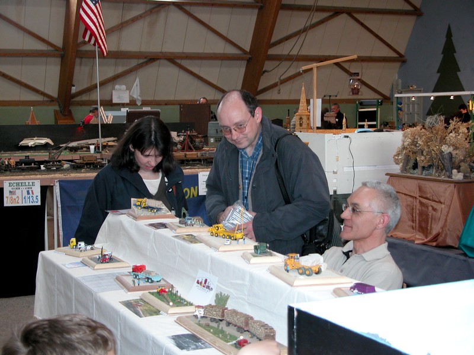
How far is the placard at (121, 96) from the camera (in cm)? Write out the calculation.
Edges: (111, 96), (129, 96)
Physical size ≈ 33.9 cm
Size in pixels = 129 − 111 = 18 px
Focal length ≈ 850 px
Distance from the camera = focal length × physical size / size in pixels = 850 × 33.9 / 18 = 1600.8 cm
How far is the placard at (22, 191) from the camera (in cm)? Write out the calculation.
Edges: (3, 193), (40, 193)
Physical size ≈ 30.5 cm
Size in pixels = 40 − 3 = 37 px
Distance from the camera = focal length × physical size / size in pixels = 850 × 30.5 / 37 = 700.7 cm
